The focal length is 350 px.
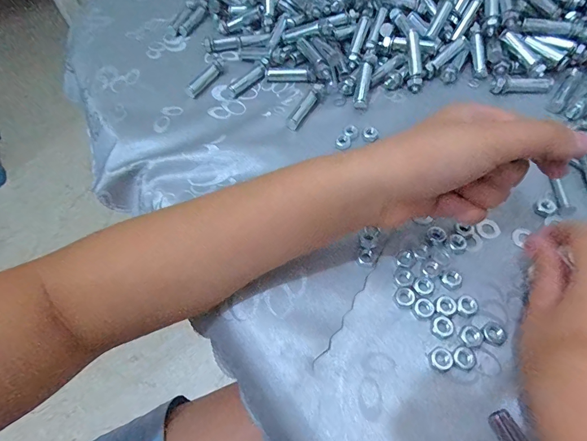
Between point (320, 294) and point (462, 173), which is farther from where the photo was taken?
point (320, 294)

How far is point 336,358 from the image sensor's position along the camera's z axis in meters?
0.223

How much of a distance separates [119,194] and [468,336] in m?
0.303

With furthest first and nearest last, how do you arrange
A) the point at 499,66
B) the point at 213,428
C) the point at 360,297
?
the point at 499,66 → the point at 213,428 → the point at 360,297

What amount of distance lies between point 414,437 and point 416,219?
14.3 cm

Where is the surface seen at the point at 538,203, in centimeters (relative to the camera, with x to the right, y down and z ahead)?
(18.4, -1.3, 26.6)

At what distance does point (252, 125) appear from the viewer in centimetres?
32.6

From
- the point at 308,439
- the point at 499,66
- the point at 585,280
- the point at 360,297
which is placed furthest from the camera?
the point at 499,66

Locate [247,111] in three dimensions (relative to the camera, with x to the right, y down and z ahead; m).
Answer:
(-0.044, -0.105, 0.339)

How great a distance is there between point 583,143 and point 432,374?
150 millimetres

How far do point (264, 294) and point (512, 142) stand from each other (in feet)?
0.565

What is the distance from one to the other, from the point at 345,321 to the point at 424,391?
0.061 metres

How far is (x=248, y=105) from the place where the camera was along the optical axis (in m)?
0.346

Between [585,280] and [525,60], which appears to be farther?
[525,60]

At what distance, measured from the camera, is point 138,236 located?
22.5 centimetres

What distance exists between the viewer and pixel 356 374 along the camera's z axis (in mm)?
221

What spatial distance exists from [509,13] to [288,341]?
0.353m

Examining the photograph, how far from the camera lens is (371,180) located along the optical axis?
0.637 feet

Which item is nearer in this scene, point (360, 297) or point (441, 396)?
point (441, 396)

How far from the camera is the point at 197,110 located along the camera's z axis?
34.9cm

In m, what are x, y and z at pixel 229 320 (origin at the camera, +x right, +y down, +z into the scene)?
(-0.044, 0.068, 0.242)

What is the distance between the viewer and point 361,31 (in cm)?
35.1

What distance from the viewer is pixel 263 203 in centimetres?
20.5
